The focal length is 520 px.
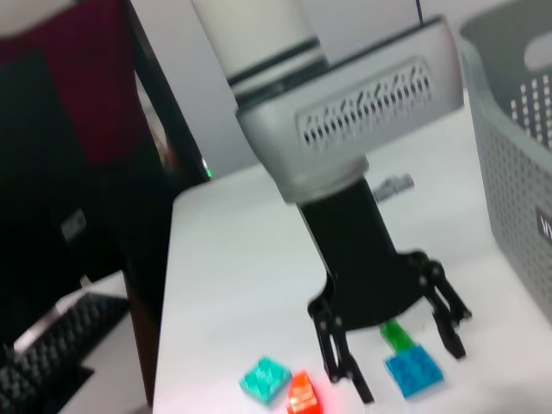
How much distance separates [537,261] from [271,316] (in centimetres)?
22.7

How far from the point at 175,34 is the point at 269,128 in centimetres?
55.3

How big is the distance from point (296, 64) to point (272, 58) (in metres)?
0.01

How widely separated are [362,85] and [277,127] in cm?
4.2

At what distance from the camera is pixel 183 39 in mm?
737

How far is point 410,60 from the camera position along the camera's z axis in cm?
23.3

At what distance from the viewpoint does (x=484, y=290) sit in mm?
421

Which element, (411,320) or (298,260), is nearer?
(411,320)

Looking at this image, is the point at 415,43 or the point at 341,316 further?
the point at 341,316

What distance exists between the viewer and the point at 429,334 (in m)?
0.40

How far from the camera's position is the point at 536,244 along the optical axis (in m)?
0.34

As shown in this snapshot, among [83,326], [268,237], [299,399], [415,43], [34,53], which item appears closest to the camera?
[415,43]

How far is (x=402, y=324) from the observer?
419 millimetres

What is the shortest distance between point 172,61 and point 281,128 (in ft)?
1.85

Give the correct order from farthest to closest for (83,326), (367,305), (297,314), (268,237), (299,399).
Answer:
(83,326)
(268,237)
(297,314)
(299,399)
(367,305)

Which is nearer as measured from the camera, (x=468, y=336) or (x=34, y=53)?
(x=468, y=336)

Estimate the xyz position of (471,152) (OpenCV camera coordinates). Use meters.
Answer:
(0.213, -0.065, 0.590)

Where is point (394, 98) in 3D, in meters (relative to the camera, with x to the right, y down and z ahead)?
(0.052, -0.051, 0.238)

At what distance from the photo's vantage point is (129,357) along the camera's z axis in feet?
2.65

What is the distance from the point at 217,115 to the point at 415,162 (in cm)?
32.8

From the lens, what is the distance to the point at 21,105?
0.73 metres

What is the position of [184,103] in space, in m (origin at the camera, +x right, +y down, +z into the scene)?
(-0.145, -0.161, 0.784)

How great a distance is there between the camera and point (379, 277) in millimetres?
290
